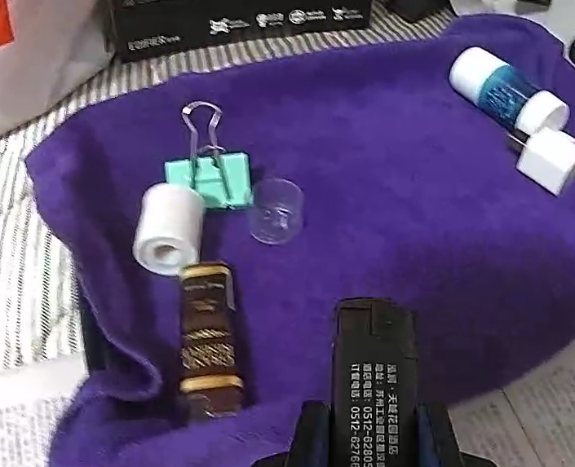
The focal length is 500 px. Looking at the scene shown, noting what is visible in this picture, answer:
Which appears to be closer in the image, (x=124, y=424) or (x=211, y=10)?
(x=124, y=424)

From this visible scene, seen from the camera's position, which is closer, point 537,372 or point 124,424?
point 124,424

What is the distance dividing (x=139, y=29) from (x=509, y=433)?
14.18 inches

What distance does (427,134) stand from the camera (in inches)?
11.54

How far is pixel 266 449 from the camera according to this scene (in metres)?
0.154

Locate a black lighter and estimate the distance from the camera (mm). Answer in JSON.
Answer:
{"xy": [373, 441], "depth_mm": 108}

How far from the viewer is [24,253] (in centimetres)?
24.8

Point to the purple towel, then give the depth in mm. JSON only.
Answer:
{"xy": [380, 213], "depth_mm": 249}

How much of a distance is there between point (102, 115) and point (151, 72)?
0.359 ft

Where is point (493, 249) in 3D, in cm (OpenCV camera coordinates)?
(10.1, 0.7, 23.1)

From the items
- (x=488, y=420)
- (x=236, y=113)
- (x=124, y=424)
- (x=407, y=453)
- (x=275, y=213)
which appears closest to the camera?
(x=407, y=453)

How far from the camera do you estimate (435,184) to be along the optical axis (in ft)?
0.861

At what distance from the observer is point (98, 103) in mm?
270

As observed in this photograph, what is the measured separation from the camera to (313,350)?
0.200 meters

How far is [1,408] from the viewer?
0.186 meters

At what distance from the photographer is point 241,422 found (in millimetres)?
149

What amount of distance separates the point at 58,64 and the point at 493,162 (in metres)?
0.299

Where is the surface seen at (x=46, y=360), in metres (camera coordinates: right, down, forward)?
(-0.111, 0.053, 0.204)

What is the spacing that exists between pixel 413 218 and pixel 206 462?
156 mm
